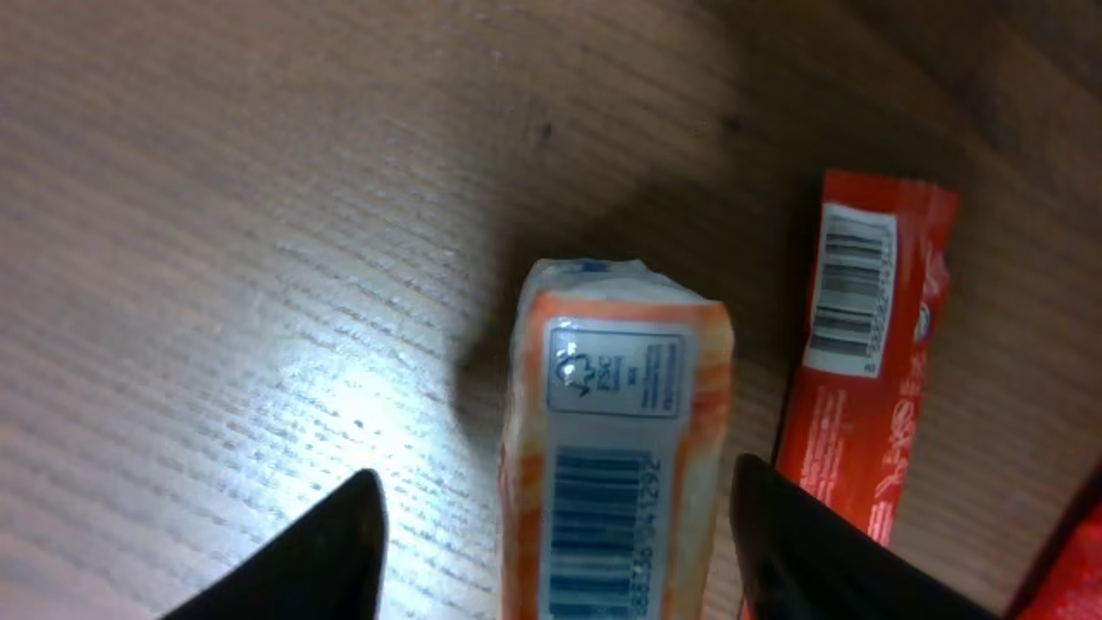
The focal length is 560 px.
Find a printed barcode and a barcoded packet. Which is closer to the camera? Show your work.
Printed barcode: at (854, 278), depth ≈ 10.9 cm
Barcoded packet: at (622, 338), depth ≈ 7.2 cm
Compare the depths: 7.2 < 10.9
Closer: barcoded packet
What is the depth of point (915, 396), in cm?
11.6
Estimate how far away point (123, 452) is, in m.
0.124
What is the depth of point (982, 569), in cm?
13.1
